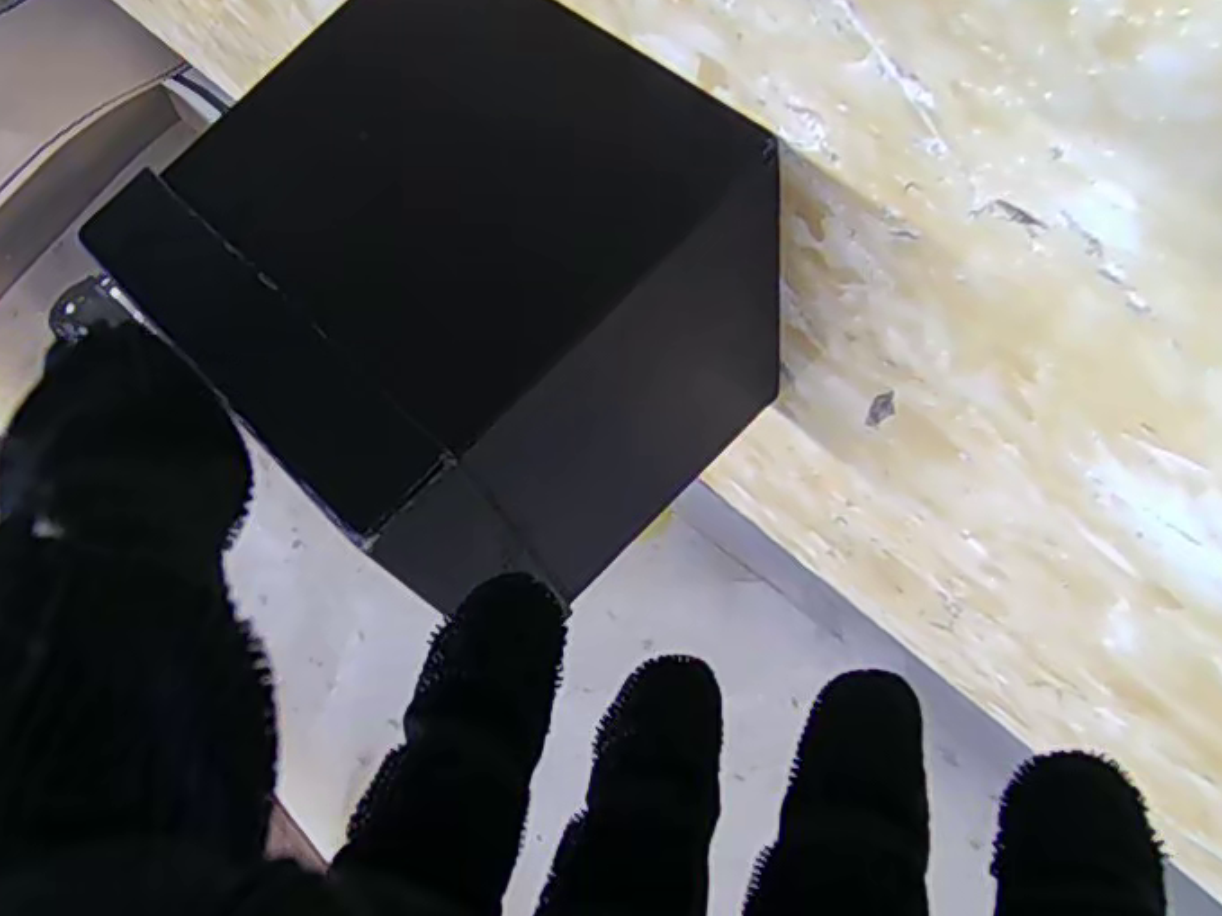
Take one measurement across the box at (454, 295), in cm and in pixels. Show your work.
Real size ≈ 15.0 cm
Edge pixels: (275, 460), (686, 82)
Size in the image = √((686 − 275)² + (460 − 82)²) = 558 px
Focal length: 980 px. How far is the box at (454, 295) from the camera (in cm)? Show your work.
Distance = focal length × real size ÷ size in the image = 980 × 15.0 ÷ 558 = 26.3 cm
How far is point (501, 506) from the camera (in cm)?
27.9
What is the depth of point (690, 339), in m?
0.295
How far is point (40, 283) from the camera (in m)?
0.865
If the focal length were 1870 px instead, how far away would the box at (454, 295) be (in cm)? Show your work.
Distance = focal length × real size ÷ size in the image = 1870 × 15.0 ÷ 558 = 50.3 cm
